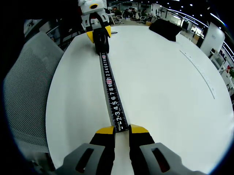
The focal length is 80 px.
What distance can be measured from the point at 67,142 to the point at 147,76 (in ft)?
0.79

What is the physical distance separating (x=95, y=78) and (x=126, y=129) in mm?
136

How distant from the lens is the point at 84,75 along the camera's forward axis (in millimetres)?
193

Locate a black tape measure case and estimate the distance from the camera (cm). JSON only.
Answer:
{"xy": [101, 38], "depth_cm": 19.4}

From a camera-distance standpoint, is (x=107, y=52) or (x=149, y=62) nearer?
(x=149, y=62)

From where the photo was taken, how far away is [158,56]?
0.750ft

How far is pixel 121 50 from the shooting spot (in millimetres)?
249

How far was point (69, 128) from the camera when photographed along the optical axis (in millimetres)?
122

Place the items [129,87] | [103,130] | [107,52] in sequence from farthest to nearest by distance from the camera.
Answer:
1. [107,52]
2. [129,87]
3. [103,130]

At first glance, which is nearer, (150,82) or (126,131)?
(126,131)

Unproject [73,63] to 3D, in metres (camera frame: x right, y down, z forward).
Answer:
(-0.162, -0.092, 0.229)

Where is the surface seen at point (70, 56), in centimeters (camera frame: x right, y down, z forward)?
(-21.0, -14.2, 26.1)

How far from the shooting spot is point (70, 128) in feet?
0.41

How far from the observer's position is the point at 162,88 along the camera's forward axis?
163mm

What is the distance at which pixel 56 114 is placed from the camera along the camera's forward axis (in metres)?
0.14

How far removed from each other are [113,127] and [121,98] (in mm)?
69

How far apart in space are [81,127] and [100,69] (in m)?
0.15

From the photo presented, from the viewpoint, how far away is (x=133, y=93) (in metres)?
0.16
